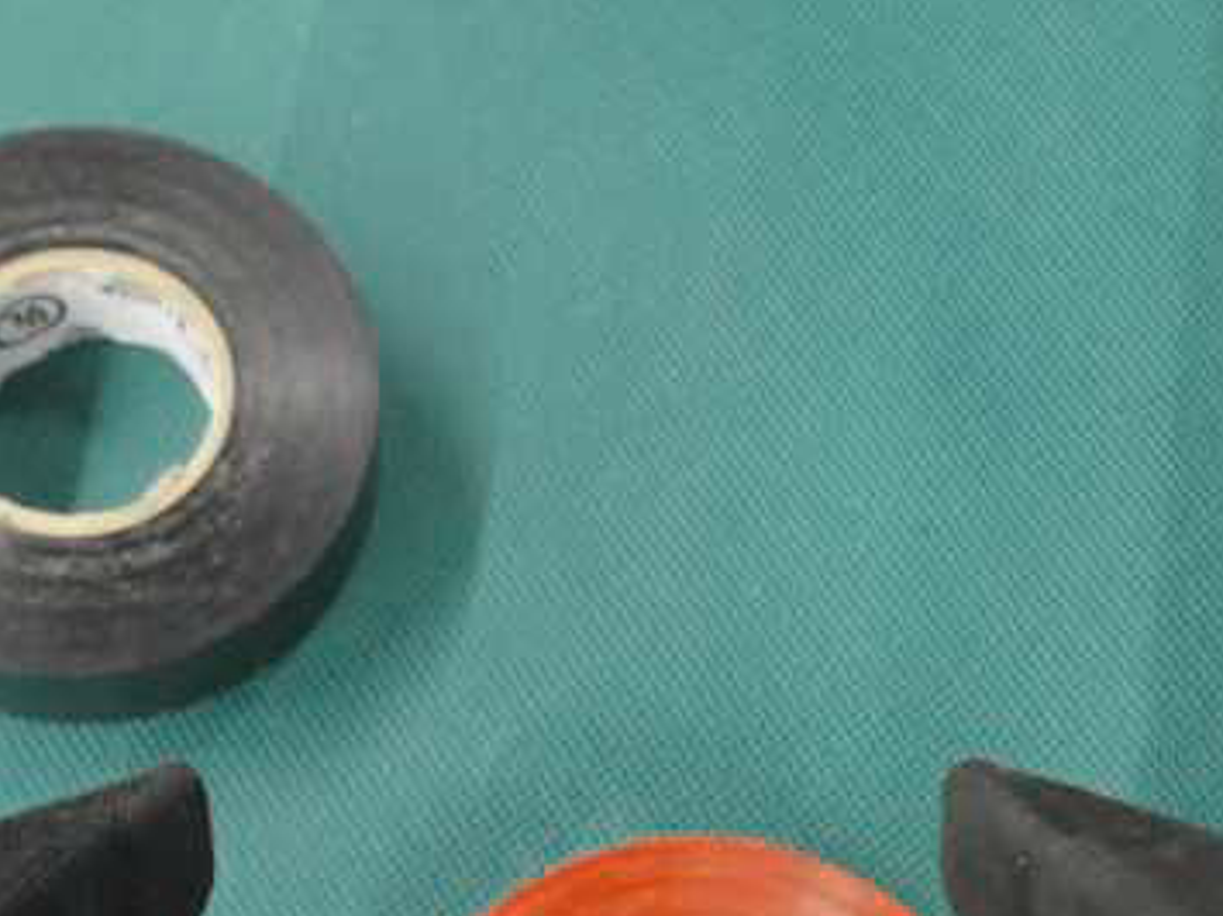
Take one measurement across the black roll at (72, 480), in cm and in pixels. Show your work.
Real span ≈ 7.0 cm
Edge pixels: (72, 132), (72, 711)
Span in pixels = 711 - 132 = 579 px
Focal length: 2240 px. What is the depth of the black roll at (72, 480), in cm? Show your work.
Depth = focal length * real span / span in pixels = 2240 * 7.0 / 579 = 27.1 cm
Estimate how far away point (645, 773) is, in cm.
26.7
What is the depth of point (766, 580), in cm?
27.5
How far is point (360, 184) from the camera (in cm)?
28.7
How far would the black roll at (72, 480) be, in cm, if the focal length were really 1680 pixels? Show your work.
Depth = focal length * real span / span in pixels = 1680 * 7.0 / 579 = 20.3 cm
